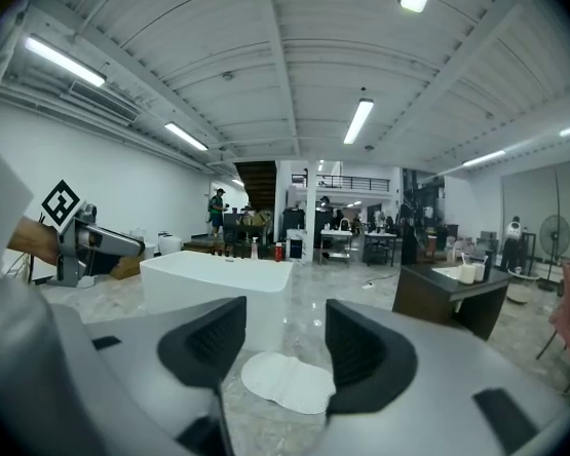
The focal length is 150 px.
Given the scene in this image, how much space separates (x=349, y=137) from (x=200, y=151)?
370.1cm

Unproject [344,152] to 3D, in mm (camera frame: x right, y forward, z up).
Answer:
(1551, 3586, 1964)

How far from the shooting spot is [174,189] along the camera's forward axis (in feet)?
11.96

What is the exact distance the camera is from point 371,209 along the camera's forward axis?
185.19 inches

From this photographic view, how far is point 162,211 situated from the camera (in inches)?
131.61

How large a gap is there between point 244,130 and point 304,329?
11.703 ft

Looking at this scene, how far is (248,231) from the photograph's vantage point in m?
3.63

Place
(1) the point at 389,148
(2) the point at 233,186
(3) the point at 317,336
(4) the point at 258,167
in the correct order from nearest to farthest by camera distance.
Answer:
(3) the point at 317,336
(1) the point at 389,148
(4) the point at 258,167
(2) the point at 233,186

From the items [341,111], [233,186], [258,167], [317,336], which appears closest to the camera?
[317,336]

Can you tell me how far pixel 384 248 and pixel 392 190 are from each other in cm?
243.9

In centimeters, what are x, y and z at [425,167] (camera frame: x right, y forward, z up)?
(397.0, 322.5, 167.0)

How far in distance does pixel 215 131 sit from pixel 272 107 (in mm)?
1402

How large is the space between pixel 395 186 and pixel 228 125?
538.2cm

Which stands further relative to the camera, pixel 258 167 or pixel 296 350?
pixel 258 167

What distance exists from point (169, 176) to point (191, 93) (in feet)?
8.24

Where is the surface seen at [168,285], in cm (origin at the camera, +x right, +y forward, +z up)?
(-100.0, 110.8, -49.8)

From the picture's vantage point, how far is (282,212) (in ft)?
14.96

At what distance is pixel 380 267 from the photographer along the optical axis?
326.3 cm

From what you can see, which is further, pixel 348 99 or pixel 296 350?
pixel 348 99

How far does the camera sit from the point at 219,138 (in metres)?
2.92

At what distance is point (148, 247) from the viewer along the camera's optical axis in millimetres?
2431

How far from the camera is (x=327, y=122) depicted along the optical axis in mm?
2470

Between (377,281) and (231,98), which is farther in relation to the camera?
(377,281)
